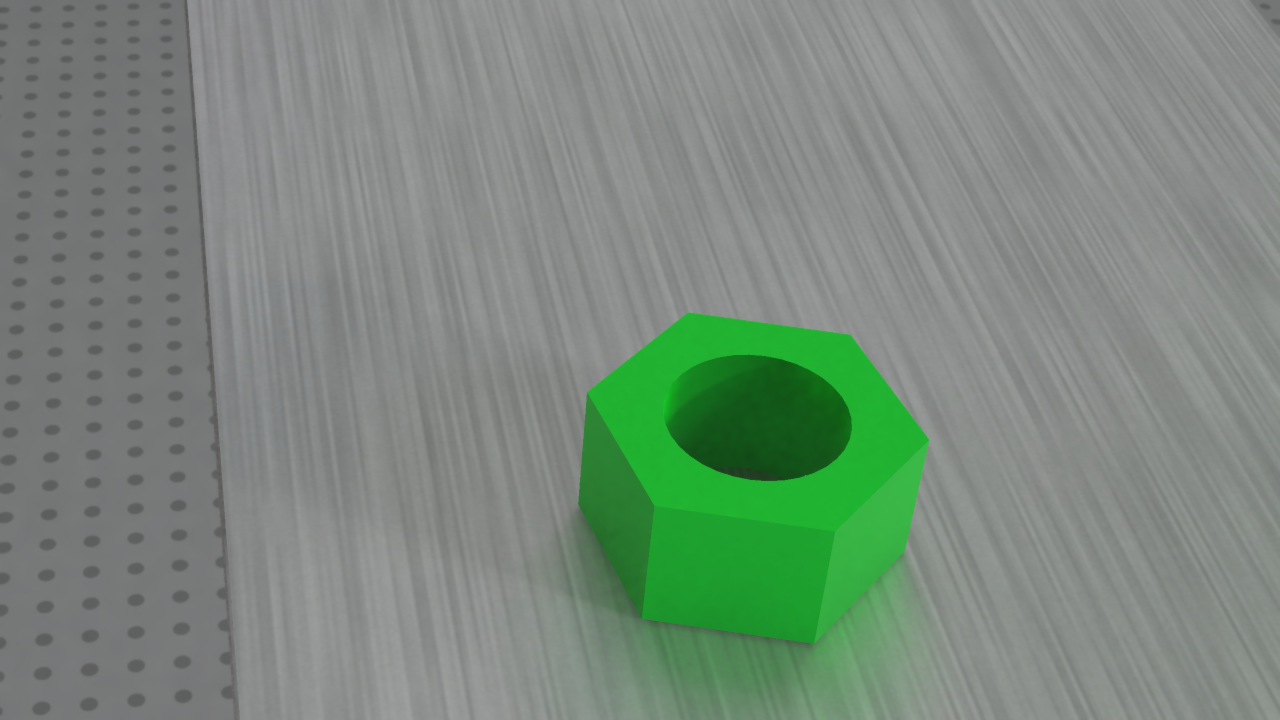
From where the picture was taken, the nut near <740, 528> is about 26.2 cm away.
From where the picture was taken, point <545, 717> is about 26.1 cm away.
From where the picture was taken, point <336, 250> is about 32.9 cm away.
